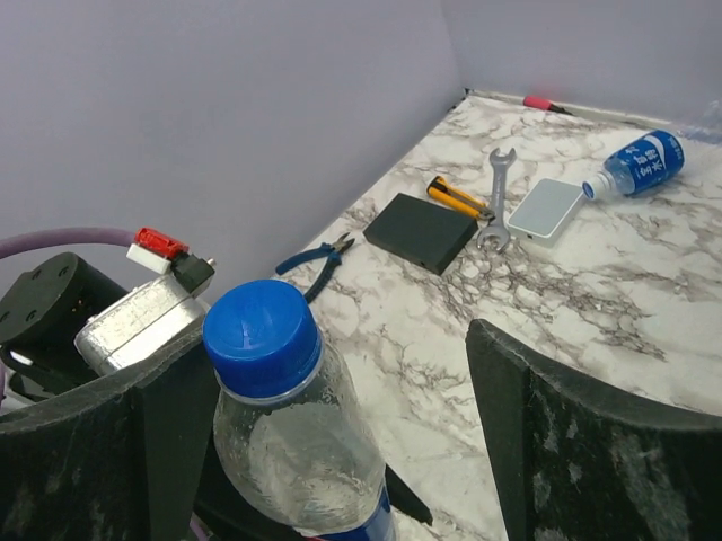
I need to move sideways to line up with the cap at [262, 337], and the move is 20 millimeters to the left.
